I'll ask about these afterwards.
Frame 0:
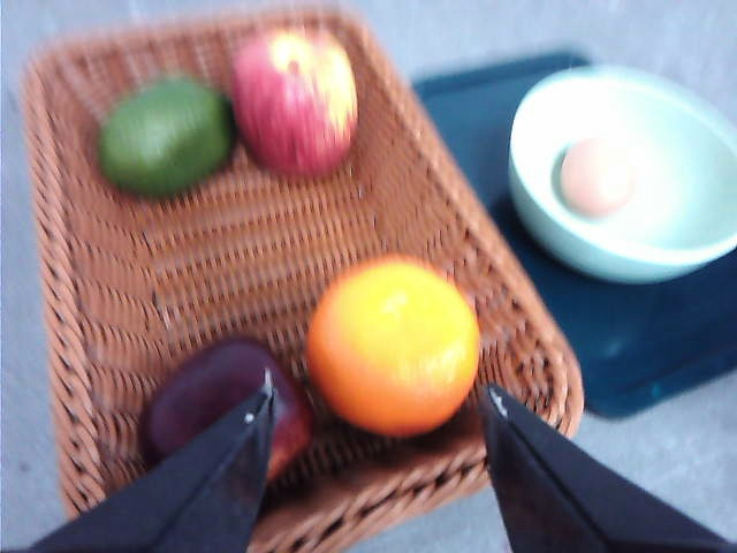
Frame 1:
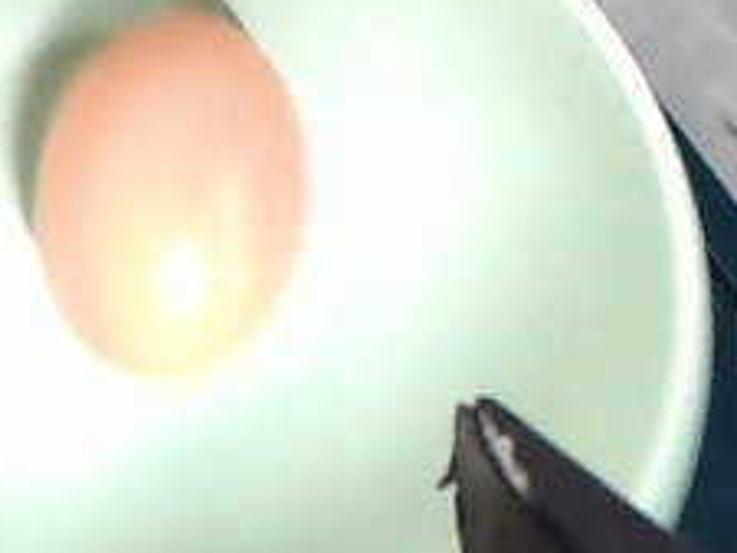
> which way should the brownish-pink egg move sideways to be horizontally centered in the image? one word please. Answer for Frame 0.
Left.
